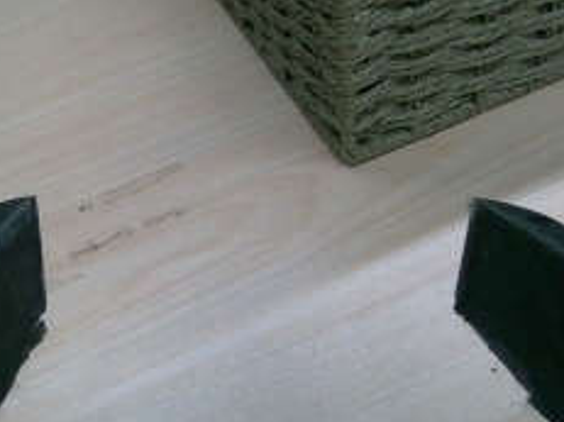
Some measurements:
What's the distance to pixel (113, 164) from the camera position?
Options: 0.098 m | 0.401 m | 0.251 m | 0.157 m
0.251 m
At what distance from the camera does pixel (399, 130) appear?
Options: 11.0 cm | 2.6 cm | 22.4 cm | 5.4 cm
22.4 cm
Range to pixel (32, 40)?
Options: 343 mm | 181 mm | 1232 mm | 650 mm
343 mm
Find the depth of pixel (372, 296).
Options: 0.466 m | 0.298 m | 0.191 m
0.191 m
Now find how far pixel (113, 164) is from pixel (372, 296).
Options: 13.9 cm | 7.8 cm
13.9 cm
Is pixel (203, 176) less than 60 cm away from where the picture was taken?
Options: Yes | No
Yes
